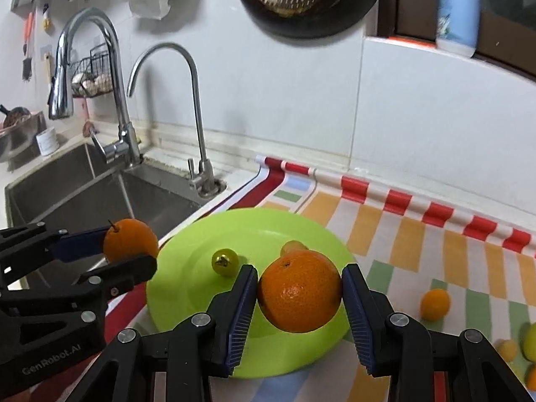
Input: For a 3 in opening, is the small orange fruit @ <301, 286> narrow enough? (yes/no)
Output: Yes
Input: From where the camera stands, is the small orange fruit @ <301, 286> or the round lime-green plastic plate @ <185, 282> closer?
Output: small orange fruit
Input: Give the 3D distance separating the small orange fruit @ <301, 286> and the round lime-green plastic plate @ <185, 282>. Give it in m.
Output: 0.191
